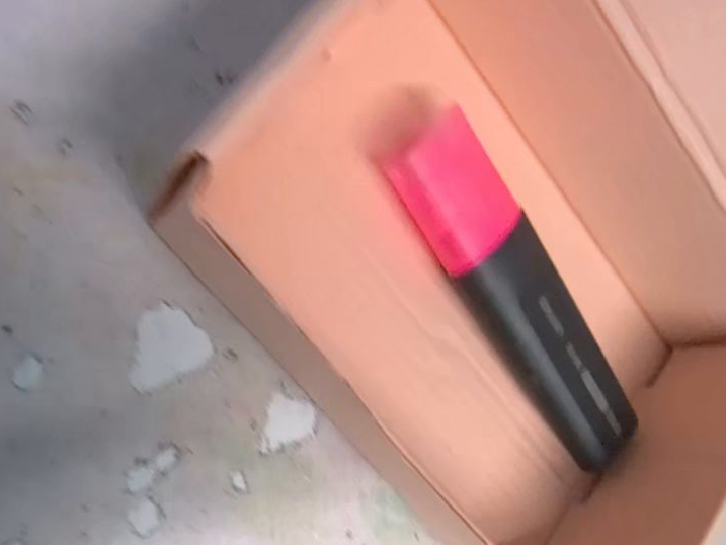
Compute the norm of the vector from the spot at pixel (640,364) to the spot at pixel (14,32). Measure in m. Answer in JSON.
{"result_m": 0.200}
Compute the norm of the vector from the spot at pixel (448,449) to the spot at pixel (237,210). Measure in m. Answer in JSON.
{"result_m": 0.085}
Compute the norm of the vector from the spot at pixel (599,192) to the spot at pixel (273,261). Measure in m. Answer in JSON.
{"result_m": 0.101}
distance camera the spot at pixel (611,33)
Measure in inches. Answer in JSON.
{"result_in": 7.1}
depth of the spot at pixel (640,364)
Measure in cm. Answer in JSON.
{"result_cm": 23.0}
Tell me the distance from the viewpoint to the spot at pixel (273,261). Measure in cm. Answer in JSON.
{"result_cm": 17.2}
